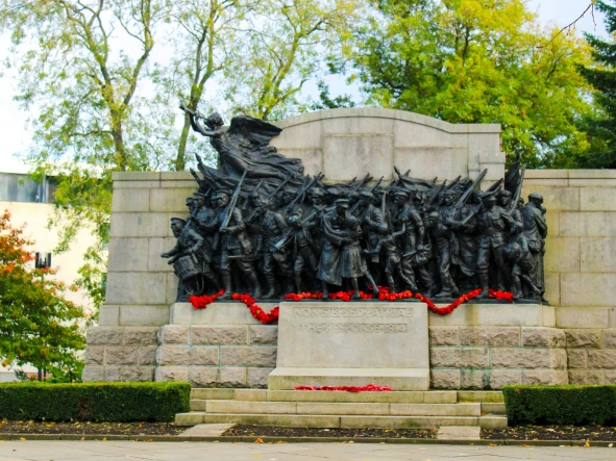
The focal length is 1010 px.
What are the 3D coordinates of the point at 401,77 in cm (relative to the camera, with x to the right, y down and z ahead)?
(393, -642, 4213)

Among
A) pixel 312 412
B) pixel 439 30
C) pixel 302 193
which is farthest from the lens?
pixel 439 30

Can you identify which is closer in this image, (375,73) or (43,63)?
(43,63)

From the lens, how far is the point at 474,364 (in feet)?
68.6

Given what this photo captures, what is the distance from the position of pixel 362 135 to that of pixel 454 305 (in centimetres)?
453

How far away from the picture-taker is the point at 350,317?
21.1 meters

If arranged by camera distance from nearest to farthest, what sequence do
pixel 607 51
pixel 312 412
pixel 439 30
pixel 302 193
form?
pixel 312 412 → pixel 302 193 → pixel 607 51 → pixel 439 30

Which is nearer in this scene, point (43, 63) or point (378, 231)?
point (378, 231)

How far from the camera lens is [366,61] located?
1567 inches

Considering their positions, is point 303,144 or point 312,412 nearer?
point 312,412

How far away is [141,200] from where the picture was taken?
2374 cm

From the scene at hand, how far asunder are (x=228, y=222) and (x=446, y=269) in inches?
188

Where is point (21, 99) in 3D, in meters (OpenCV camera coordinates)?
(-9.99, -4.58, 35.24)

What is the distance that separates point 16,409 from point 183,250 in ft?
16.7

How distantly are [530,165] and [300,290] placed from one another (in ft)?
71.0

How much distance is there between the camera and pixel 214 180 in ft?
74.5

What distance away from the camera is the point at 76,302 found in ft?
173

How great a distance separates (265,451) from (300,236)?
743 centimetres

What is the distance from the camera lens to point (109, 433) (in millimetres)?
16852

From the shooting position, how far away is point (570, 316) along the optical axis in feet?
73.0

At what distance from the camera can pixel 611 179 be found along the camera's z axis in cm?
2273

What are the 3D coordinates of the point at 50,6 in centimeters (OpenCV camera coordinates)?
(-886, -771, 3478)

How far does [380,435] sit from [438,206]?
683 cm
